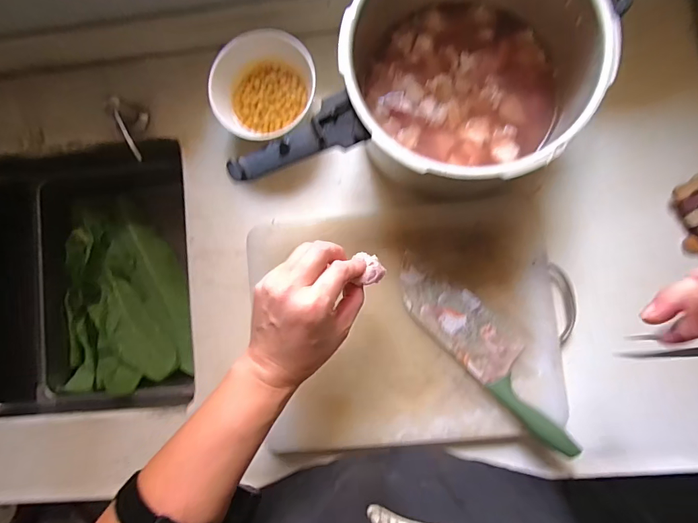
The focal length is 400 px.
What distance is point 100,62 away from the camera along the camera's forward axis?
540 mm

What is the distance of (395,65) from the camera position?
454 millimetres

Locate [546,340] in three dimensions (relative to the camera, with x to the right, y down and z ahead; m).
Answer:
(0.227, 0.091, 0.459)

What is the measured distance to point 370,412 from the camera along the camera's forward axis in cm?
47.5

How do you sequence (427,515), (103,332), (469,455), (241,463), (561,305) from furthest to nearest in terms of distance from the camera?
(103,332) > (561,305) > (469,455) > (241,463) > (427,515)

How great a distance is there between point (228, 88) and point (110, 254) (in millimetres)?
345

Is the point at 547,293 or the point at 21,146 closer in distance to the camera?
the point at 547,293

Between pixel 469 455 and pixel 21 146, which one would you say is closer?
pixel 469 455

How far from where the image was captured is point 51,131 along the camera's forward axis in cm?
56.3

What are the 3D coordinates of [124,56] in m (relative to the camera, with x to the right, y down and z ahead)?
(-0.302, -0.277, 0.537)

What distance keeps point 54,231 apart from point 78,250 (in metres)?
0.05

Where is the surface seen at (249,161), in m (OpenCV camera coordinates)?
(-0.096, -0.097, 0.387)

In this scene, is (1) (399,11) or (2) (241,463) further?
(1) (399,11)

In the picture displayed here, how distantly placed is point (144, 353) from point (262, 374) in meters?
0.40

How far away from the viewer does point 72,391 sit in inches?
24.51

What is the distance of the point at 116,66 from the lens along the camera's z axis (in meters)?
0.54

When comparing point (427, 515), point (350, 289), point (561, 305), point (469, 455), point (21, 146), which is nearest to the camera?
point (427, 515)

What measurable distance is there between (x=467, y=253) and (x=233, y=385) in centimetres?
29.8

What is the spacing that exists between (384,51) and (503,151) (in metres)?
0.18

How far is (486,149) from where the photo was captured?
0.44m

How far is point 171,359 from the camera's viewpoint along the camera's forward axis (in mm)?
638

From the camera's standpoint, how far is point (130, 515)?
0.928 ft

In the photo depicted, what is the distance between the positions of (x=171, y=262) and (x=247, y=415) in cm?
43.8
